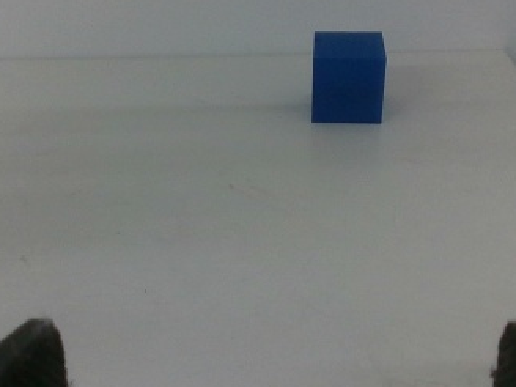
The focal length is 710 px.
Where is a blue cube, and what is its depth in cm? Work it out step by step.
Location: (348, 77)
Opposite edges: (349, 32), (349, 121)
Apparent size = 121 - 32 = 89 px
Physical size ~ 6.8 cm
Distance = focal length * physical size / apparent size = 710 * 6.8 / 89 = 54.2 cm
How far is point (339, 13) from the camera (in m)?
0.62
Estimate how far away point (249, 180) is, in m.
0.45
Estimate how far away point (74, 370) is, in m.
0.32
